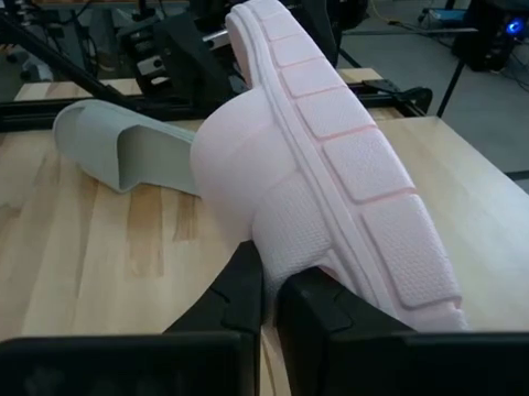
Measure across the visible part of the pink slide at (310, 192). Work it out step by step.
Physical size ~ 5.4 cm
Endpoints: (233, 243), (387, 143)
Size in pixels = sqrt((387 - 233)**2 + (243 - 143)**2) = 184 px
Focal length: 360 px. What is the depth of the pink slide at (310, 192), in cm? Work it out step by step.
Distance from the camera = focal length * physical size / size in pixels = 360 * 5.4 / 184 = 10.6 cm
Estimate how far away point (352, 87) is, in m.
0.715
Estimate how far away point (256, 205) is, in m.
0.103
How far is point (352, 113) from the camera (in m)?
0.103
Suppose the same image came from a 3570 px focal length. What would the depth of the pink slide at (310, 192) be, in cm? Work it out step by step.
Distance from the camera = focal length * physical size / size in pixels = 3570 * 5.4 / 184 = 104.8 cm
